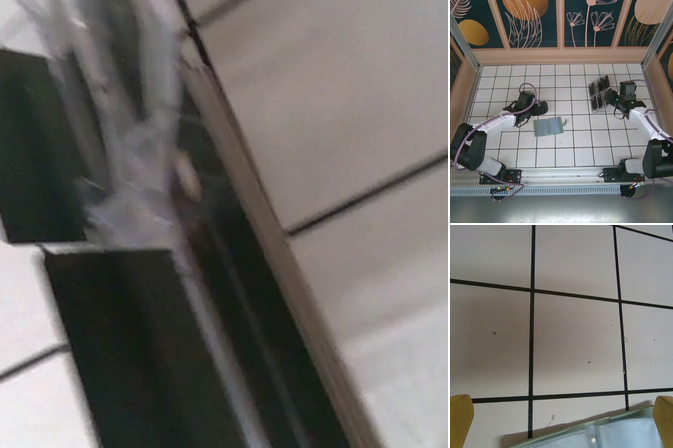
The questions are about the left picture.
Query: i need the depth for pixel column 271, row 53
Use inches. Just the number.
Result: 9.9
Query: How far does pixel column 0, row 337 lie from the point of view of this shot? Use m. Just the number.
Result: 0.276
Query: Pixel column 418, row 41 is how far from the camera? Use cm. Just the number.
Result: 23.0
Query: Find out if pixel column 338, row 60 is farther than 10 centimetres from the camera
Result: Yes
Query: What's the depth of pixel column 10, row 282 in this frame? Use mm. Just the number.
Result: 281
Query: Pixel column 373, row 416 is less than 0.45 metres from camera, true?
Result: Yes
